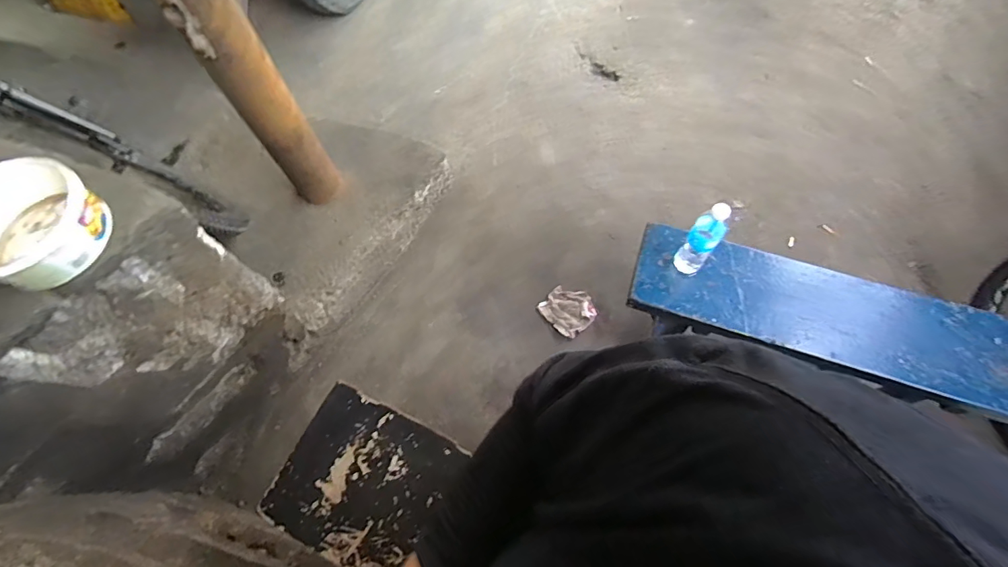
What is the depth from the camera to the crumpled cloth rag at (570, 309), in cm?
151.6
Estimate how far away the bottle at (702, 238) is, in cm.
98.4
